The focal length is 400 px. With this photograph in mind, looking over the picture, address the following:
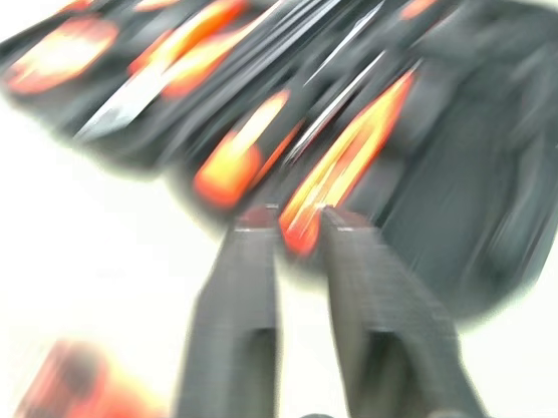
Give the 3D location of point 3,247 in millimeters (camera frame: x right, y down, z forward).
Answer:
(-113, 16, 157)

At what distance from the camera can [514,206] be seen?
14.7cm

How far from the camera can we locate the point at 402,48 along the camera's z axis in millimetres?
216

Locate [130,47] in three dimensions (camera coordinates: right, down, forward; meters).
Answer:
(-0.082, -0.090, 0.214)

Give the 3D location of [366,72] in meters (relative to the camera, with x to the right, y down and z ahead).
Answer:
(0.044, -0.069, 0.200)

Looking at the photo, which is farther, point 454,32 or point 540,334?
point 454,32

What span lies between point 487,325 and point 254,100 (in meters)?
0.13

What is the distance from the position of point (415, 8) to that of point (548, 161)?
0.461 feet

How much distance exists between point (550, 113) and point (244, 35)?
156 millimetres

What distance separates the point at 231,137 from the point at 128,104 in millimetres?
53

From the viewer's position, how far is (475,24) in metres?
0.23

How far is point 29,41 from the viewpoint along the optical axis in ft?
0.70

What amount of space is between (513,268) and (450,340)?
0.216ft

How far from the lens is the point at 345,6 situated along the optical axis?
9.84 inches

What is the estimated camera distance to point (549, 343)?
130 millimetres

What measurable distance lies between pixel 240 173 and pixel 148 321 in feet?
0.21

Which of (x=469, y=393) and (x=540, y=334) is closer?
(x=469, y=393)

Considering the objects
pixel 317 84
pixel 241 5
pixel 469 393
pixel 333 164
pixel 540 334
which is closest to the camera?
pixel 469 393

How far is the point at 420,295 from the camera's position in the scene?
81mm

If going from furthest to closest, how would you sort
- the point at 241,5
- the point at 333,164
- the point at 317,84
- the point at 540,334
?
the point at 241,5 → the point at 317,84 → the point at 333,164 → the point at 540,334

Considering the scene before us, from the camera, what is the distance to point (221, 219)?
0.519 feet

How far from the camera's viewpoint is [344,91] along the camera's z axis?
0.628ft
